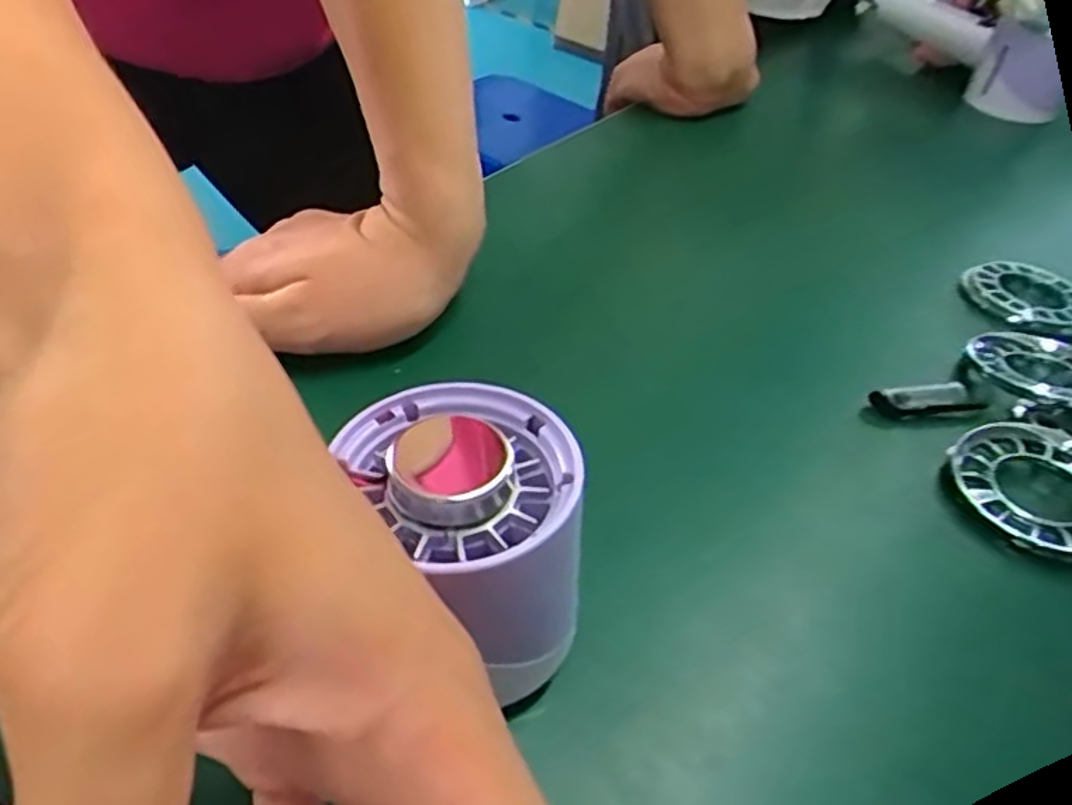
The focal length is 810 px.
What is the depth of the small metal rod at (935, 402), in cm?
33.5
